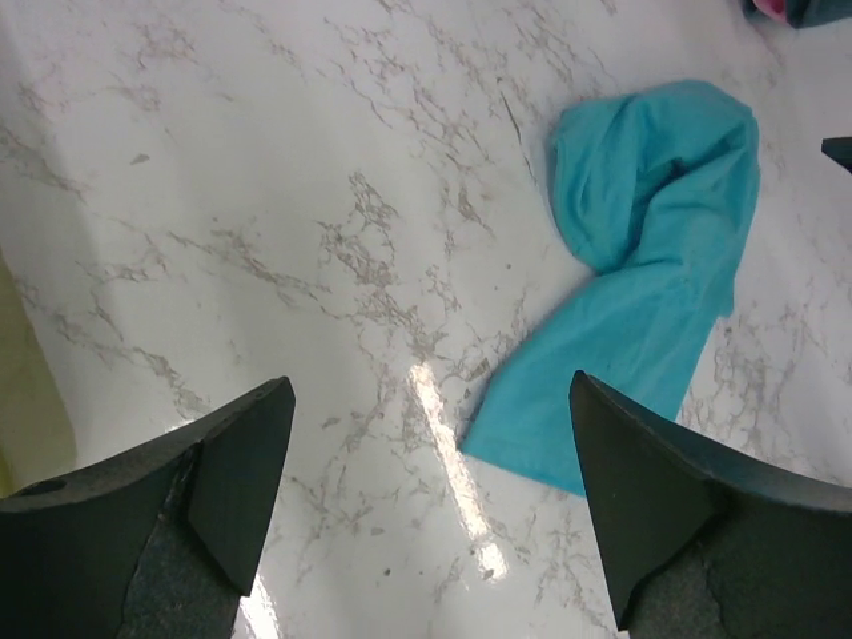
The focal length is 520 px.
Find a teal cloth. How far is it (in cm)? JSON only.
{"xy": [655, 176], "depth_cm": 47.6}
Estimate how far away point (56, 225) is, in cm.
33.9
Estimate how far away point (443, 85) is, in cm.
43.9
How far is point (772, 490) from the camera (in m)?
0.07
